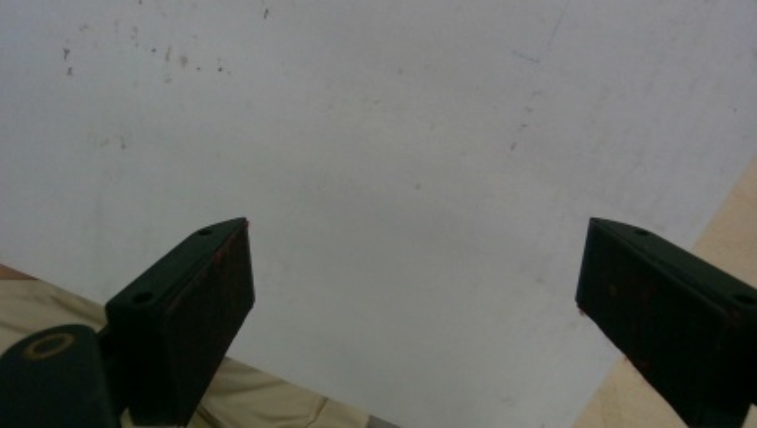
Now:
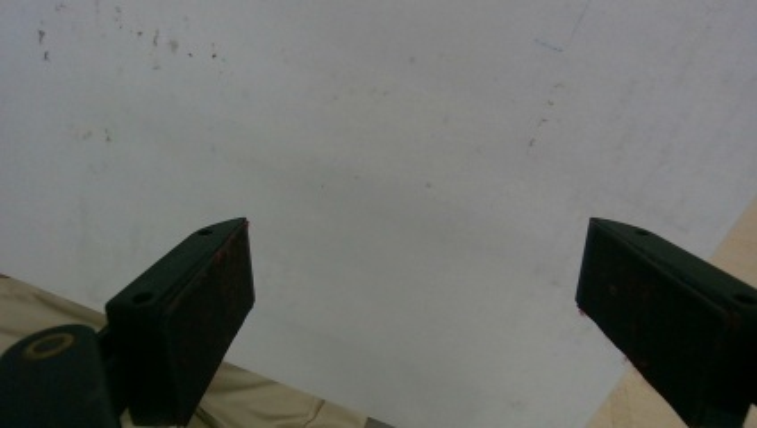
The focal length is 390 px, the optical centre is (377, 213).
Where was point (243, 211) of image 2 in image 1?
[243, 212]
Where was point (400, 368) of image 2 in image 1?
[394, 364]
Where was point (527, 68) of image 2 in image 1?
[507, 78]
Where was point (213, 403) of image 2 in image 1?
[216, 404]
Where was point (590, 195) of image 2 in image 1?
[570, 196]
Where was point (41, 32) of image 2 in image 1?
[66, 50]
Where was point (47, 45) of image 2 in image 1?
[71, 61]
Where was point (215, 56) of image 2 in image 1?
[221, 69]
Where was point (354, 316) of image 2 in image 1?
[349, 313]
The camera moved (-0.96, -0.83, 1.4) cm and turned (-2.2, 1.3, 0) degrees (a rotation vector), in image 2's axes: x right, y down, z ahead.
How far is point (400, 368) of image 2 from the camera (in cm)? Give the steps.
In image 1: (394, 364)
Lens distortion: small
Without the rotation = (394, 364) rotated by (2.2, -1.3, 0) degrees = (385, 347)
Disparity in y = 347 - 368 = -21 px
Pixels from centre = 347 - 213 = 134 px
Depth = (focal length * move down - pixels from centre * move ahead) / disparity = (390 * (-0.83) - 134 * 1.4) / (-21) = (-323.7 - 187.6) / (-21) = -511.3 / (-21) = 24.3 cm
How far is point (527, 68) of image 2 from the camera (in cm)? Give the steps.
In image 1: (507, 78)
Lens distortion: small
Without the rotation = (507, 78) rotated by (2.2, -1.3, 0) degrees = (499, 62)
Disparity in x = 499 - 527 = -28 px
Pixels from centre = 499 - 377 = 122 px
Depth = (focal length * move right - pixels from centre * move ahead) / disparity = (390 * (-0.96) - 122 * 1.4) / (-28) = (-374.4 - 170.8) / (-28) = -545.2 / (-28) = 19.5 cm
